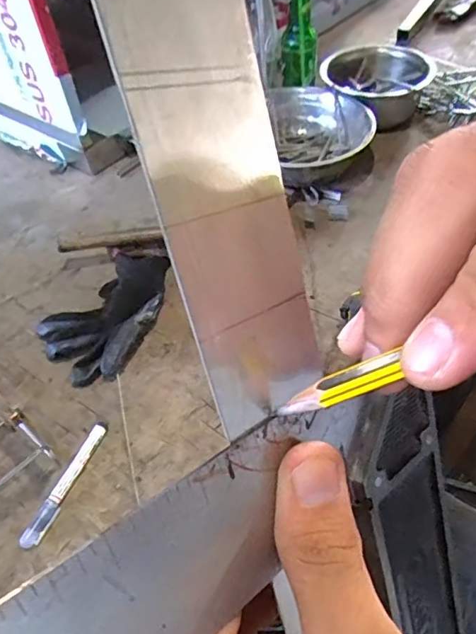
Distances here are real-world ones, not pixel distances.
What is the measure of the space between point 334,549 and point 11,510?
440 mm

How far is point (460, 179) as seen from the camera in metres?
0.103

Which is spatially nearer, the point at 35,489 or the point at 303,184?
the point at 35,489

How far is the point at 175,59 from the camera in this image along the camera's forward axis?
115 mm

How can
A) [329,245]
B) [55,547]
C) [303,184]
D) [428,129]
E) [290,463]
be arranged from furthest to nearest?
[428,129] > [303,184] > [329,245] > [55,547] > [290,463]

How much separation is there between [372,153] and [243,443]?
2.621 feet

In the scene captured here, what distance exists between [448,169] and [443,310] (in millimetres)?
27

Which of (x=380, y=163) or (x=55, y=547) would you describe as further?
(x=380, y=163)

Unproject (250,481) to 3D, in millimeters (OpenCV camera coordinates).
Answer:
(3, 43, 126)

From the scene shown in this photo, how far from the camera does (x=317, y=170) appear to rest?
2.561 ft

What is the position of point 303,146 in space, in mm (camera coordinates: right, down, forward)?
(110, -263, 892)

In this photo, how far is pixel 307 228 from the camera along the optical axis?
737 mm

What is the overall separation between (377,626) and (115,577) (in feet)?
0.205

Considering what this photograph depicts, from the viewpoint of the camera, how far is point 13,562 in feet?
1.418

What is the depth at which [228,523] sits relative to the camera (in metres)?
0.121

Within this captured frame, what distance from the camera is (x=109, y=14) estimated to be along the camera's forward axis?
0.106 m

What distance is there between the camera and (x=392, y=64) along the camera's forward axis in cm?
95.6

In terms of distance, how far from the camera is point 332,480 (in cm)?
13.0

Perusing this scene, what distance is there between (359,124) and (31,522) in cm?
72.0

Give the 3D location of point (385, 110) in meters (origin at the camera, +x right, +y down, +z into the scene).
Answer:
(0.235, -0.312, 0.868)

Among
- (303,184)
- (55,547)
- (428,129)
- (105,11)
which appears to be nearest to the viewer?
(105,11)

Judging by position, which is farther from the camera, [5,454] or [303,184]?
[303,184]

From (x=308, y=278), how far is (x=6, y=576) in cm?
47.5
